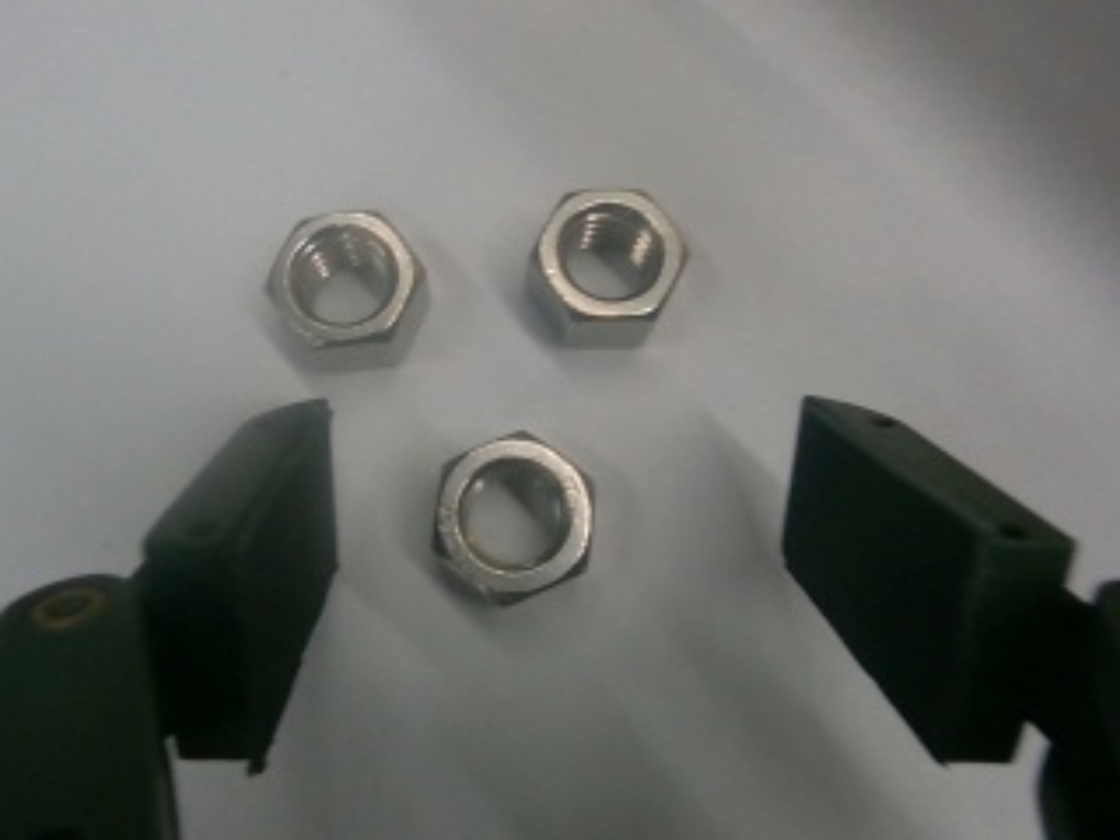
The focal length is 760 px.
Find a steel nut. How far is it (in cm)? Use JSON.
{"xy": [348, 246], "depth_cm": 11.4}
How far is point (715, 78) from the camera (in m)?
0.13
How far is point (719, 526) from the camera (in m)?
0.11
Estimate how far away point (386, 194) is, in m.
0.13
